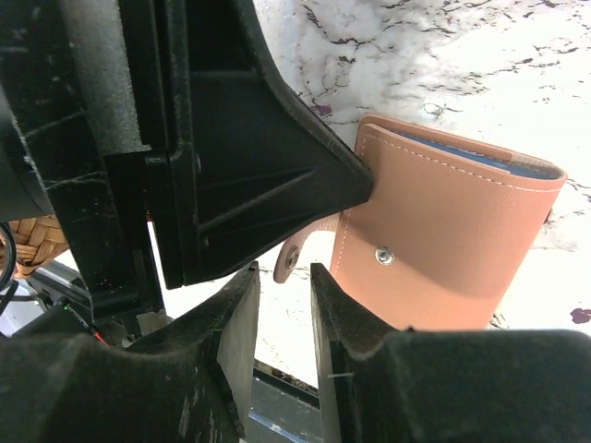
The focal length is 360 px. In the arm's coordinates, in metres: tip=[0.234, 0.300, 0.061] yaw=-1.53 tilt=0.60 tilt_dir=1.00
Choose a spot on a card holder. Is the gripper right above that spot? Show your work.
Card holder: at (429, 254)
Spot straight below the gripper: (333, 219)
Offset right in the image ~ 0.051 m
Offset up in the image ~ 0.008 m (measured parallel to the ground, though from here the point appears below the landing spot)
Image right, in the arm's axes = (cos(yaw), sin(yaw)) = (cos(-1.53), sin(-1.53)) = (0.041, -0.999)
Image up, in the arm's axes = (-sin(yaw), cos(yaw)) = (0.999, 0.041)
Move = offset right * image right + offset up * image up = 0.051 * (0.041, -0.999) + 0.008 * (0.999, 0.041) = (0.010, -0.051) m
Goal = tip + move = (0.234, 0.300) + (0.010, -0.051) = (0.244, 0.249) m
Distance to move = sqrt(0.010**2 + (-0.051)**2) = 0.052 m
Lined up (within 0.02 m)? 0.052 >= 0.02, so no
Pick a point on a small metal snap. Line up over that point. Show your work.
Small metal snap: at (384, 256)
Spot straight below the gripper: (333, 219)
Offset right in the image ~ 0.032 m
Offset up in the image ~ -0.002 m
Image right, in the arm's axes = (cos(yaw), sin(yaw)) = (cos(-1.53), sin(-1.53)) = (0.041, -0.999)
Image up, in the arm's axes = (-sin(yaw), cos(yaw)) = (0.999, 0.041)
Move = offset right * image right + offset up * image up = 0.032 * (0.041, -0.999) + (-0.002) * (0.999, 0.041) = (-0.001, -0.032) m
Goal = tip + move = (0.234, 0.300) + (-0.001, -0.032) = (0.233, 0.268) m
Distance to move = sqrt((-0.001)**2 + (-0.032)**2) = 0.032 m
Already lined up (within 0.02 m)? 0.032 >= 0.02, so no
